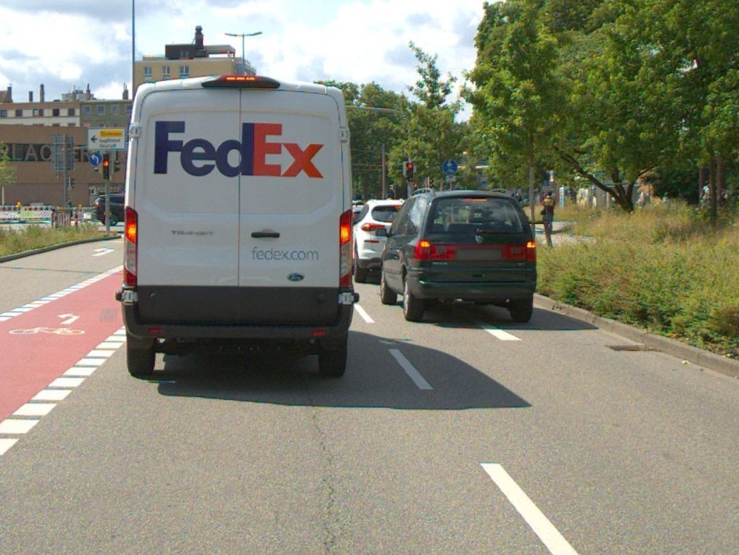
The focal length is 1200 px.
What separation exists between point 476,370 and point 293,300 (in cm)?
247

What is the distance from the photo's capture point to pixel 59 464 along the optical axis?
7.10 m

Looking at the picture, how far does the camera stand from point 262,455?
751 centimetres

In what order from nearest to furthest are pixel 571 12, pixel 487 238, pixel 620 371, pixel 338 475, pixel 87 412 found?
1. pixel 338 475
2. pixel 87 412
3. pixel 620 371
4. pixel 487 238
5. pixel 571 12

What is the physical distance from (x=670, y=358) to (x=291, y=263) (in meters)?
4.86

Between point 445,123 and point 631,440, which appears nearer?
point 631,440

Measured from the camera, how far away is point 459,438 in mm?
8176

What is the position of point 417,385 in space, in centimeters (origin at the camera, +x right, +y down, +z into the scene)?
(41, 89, 1054)

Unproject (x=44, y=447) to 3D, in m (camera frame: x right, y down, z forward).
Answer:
(-2.06, 1.03, 7.56)

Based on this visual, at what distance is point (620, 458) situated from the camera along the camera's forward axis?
7.60 metres

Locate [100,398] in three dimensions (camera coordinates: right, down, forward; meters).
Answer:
(-2.16, 0.93, 9.53)

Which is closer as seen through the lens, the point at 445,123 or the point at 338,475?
the point at 338,475

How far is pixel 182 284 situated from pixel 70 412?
4.82 feet

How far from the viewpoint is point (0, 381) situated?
10.2m

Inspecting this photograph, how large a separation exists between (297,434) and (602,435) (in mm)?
2081

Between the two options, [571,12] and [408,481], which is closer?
[408,481]

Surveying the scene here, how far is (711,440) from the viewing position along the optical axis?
8273 millimetres

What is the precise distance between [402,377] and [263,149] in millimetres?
2537

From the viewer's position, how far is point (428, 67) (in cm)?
3853

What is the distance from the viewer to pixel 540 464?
7.38 meters

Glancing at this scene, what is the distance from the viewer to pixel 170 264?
9697mm

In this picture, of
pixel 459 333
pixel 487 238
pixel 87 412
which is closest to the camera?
pixel 87 412

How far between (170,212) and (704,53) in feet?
87.7
